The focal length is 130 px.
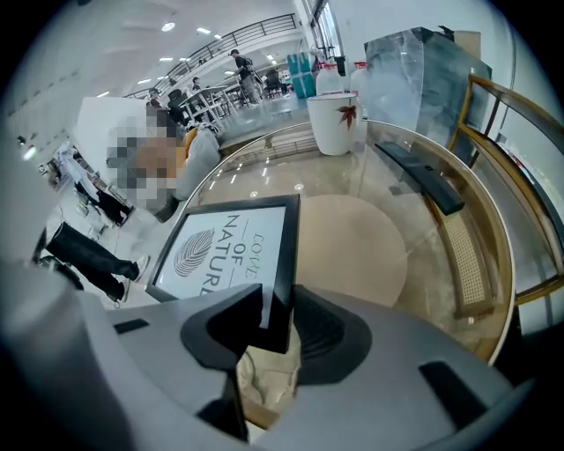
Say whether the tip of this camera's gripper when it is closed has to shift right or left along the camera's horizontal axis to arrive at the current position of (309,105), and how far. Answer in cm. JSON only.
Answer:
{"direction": "right", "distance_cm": 5.0}

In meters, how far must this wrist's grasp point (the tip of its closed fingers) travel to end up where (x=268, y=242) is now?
0.035

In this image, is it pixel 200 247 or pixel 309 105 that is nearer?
pixel 200 247

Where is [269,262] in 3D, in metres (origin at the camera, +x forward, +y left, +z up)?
(0.115, 0.010, -0.039)

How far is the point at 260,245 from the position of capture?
0.124 m

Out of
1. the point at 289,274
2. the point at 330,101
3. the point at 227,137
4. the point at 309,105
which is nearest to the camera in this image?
the point at 289,274

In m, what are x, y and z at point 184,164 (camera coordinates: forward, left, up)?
(1.005, 0.877, 0.494)

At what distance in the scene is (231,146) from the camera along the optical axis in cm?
129.4

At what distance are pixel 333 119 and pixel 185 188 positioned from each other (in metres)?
1.392

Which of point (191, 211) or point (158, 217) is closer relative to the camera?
point (191, 211)

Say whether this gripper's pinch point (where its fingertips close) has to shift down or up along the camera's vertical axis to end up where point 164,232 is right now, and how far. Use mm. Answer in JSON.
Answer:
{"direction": "down", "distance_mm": 81}

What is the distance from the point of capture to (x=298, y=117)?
1270 millimetres

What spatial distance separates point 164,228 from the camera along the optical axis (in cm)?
108.0

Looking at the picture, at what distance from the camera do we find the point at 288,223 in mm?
126

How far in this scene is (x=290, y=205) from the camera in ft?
0.440

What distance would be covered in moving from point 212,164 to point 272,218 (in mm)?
1396

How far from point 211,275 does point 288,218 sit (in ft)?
0.322

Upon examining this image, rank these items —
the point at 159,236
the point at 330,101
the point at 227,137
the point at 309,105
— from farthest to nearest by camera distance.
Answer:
the point at 227,137
the point at 159,236
the point at 309,105
the point at 330,101

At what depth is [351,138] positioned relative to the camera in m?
0.180

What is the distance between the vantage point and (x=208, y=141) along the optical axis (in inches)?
44.26

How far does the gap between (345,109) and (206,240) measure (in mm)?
244

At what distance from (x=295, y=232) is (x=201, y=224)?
118 mm

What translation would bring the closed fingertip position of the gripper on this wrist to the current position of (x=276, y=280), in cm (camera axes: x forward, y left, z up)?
(0.0, -0.3, 0.0)

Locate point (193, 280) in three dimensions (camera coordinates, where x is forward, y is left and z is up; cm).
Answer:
(12.3, 9.6, -6.9)

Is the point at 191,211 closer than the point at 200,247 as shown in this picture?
No

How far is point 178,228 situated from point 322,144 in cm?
25.7

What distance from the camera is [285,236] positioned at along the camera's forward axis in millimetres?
121
